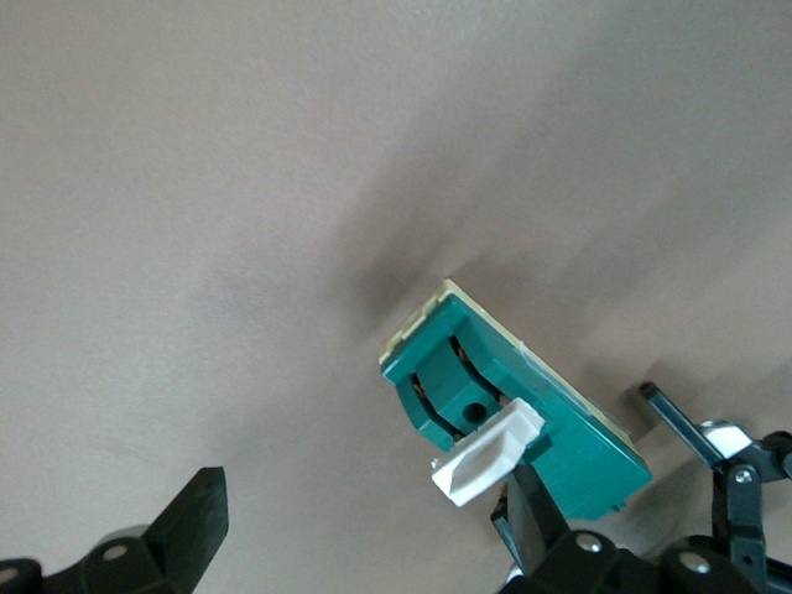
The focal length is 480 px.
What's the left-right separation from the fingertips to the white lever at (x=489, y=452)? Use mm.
right 39 millimeters
